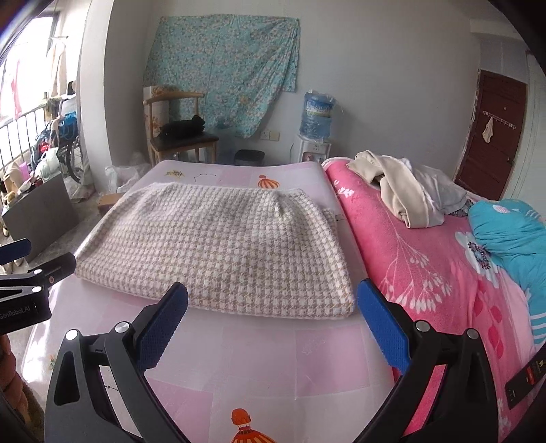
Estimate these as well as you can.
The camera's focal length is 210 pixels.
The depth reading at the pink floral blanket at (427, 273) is 30.9 centimeters.
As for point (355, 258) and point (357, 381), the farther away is point (355, 258).
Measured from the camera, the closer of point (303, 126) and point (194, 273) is point (194, 273).
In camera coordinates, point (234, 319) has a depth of 26.9 centimeters.
